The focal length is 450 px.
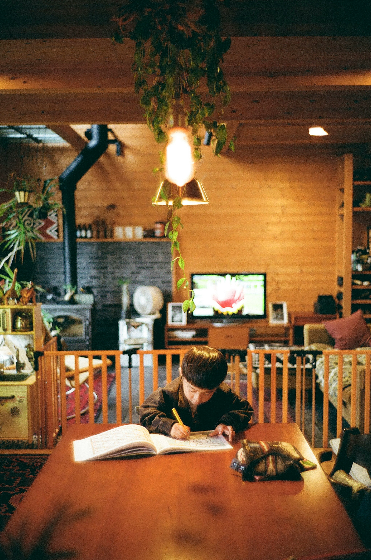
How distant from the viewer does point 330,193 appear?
22.1 feet

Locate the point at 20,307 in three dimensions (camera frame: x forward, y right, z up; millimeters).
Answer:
(3797, -1383, -232)

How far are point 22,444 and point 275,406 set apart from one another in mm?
2225

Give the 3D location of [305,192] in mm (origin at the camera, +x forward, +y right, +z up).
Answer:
(6762, 1789, 1312)

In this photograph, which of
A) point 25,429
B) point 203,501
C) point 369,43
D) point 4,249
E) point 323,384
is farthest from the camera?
point 4,249

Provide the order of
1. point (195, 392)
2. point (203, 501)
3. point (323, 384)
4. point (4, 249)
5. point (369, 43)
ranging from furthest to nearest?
point (4, 249), point (323, 384), point (369, 43), point (195, 392), point (203, 501)

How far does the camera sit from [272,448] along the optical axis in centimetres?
167

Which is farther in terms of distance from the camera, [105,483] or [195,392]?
[195,392]

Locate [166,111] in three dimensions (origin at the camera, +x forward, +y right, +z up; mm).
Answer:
(1705, -73, 634)

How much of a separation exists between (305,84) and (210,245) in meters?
3.66

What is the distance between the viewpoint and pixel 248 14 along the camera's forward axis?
291 centimetres

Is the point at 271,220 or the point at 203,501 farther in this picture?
the point at 271,220

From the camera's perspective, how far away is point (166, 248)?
6793 millimetres

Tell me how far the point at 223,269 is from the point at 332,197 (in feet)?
6.40

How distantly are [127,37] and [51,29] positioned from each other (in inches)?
39.8

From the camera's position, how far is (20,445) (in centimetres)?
384

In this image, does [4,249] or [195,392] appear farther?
[4,249]

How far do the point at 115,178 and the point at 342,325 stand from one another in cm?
386

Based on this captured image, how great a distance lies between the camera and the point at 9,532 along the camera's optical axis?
4.19 feet

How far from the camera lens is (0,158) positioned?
6816mm

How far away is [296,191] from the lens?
6.76 meters

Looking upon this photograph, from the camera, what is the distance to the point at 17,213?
5.85 m

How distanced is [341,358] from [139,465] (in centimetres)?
205
